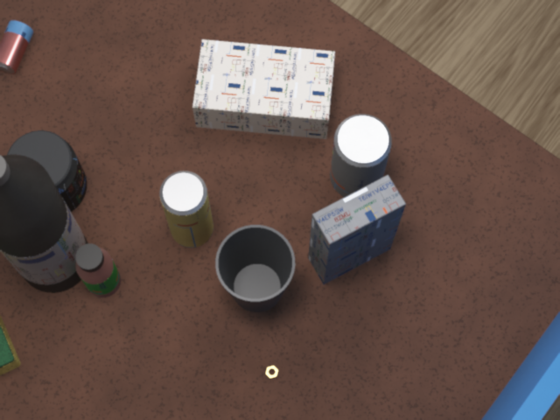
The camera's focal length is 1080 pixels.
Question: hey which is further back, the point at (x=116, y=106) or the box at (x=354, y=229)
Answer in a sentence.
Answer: The point at (x=116, y=106), it's more distant.

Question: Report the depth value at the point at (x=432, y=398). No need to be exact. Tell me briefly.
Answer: 126 cm from the camera.

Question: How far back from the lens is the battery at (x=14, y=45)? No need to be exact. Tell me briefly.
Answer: Depth: 137 cm.

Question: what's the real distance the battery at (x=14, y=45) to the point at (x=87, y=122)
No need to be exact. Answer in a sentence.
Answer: I'd say 13 cm.

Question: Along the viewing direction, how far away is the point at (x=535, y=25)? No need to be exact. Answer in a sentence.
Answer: It's 232 cm away.

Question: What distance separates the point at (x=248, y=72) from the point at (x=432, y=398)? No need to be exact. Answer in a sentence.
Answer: It's about 45 cm.

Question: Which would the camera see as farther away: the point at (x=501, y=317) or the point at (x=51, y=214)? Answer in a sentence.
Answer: It would be the point at (x=501, y=317).

